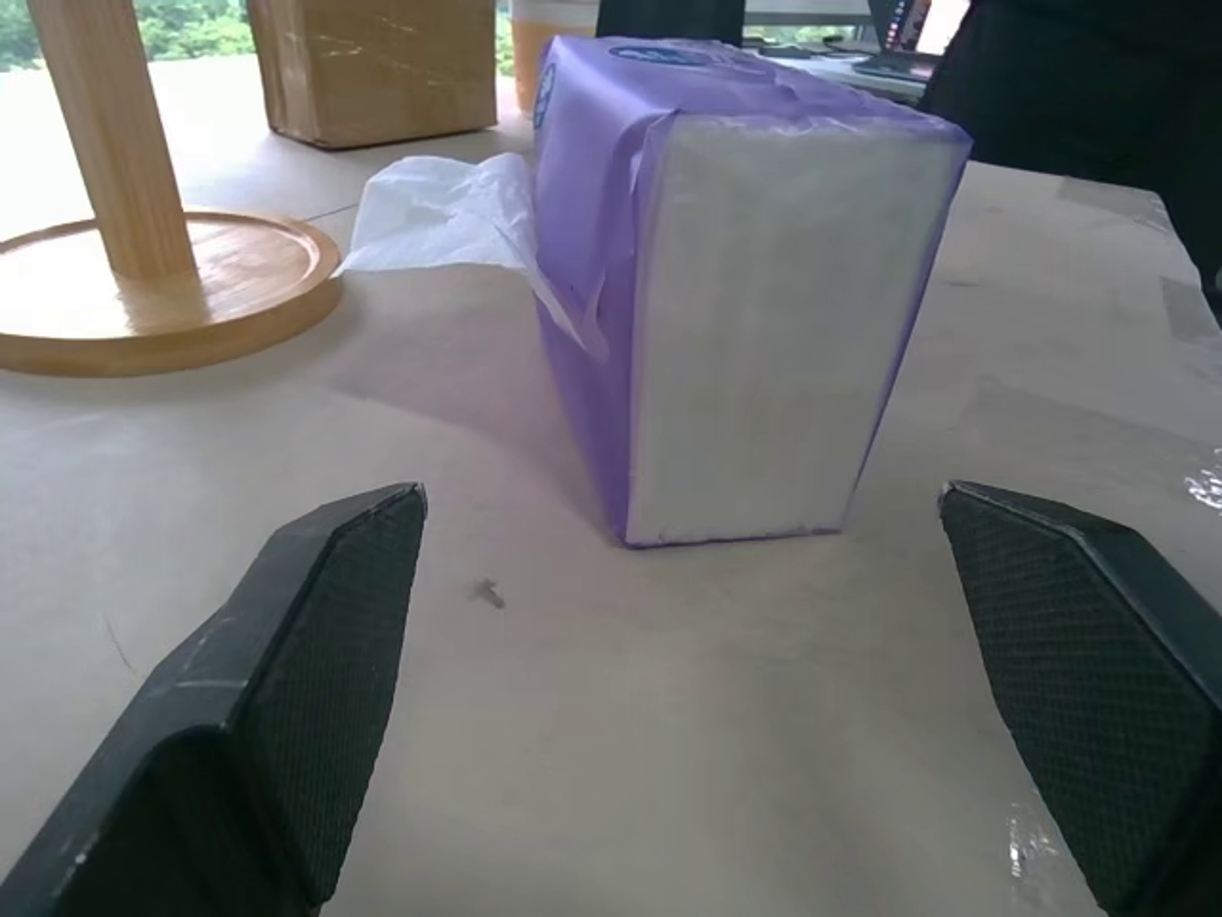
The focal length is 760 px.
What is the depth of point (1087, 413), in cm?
24.4
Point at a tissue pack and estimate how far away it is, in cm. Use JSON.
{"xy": [739, 211], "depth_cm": 13.4}
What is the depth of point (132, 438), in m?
0.191
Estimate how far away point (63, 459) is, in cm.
18.1
